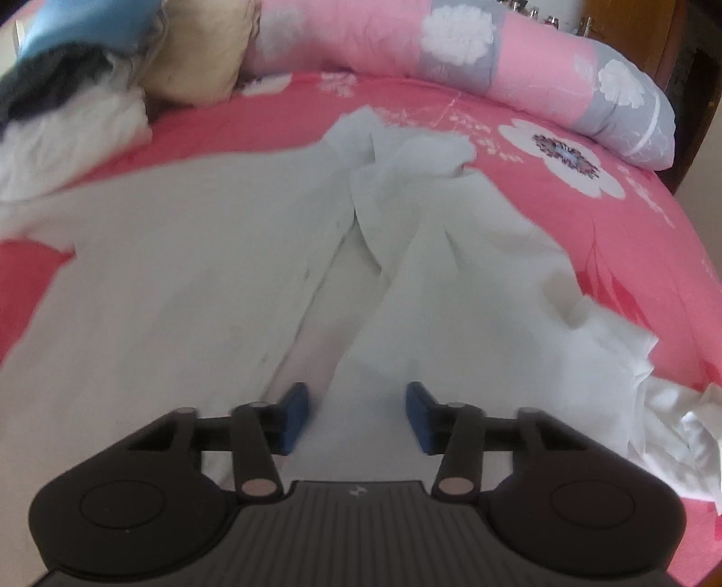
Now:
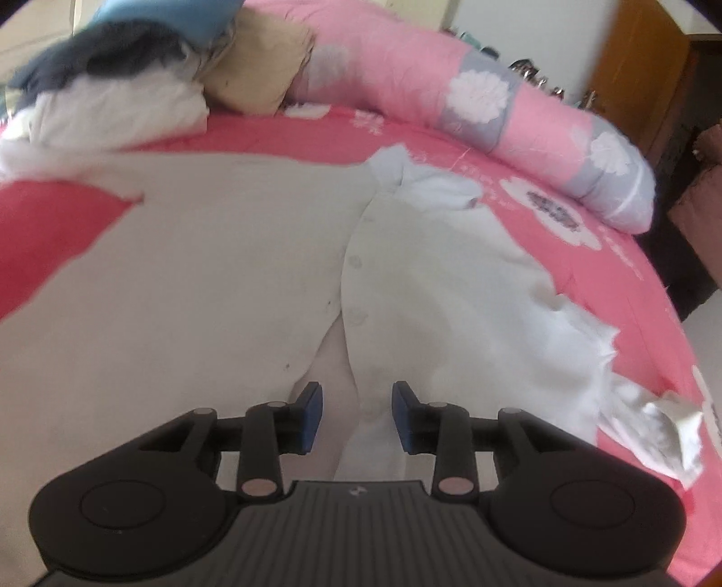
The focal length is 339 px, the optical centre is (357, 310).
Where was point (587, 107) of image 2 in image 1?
[586, 34]
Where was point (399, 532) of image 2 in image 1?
on the gripper
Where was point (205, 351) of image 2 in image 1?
hidden
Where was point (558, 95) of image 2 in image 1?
[553, 24]
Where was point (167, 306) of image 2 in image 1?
[96, 394]
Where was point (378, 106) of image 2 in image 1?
[345, 63]
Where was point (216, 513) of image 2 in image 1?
on the gripper
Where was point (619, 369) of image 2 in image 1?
[656, 365]
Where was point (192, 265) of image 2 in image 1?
[118, 334]
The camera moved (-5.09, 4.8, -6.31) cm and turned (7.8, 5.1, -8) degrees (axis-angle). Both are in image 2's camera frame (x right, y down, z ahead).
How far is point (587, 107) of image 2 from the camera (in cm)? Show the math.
Match in image 1: (586, 34)
Lens distortion: too large to triangulate
Estimated depth ~ 138.8 cm
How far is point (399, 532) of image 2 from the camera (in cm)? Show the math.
Match in image 1: it moves with the camera, so can't triangulate
Estimated depth ~ 4.7 cm
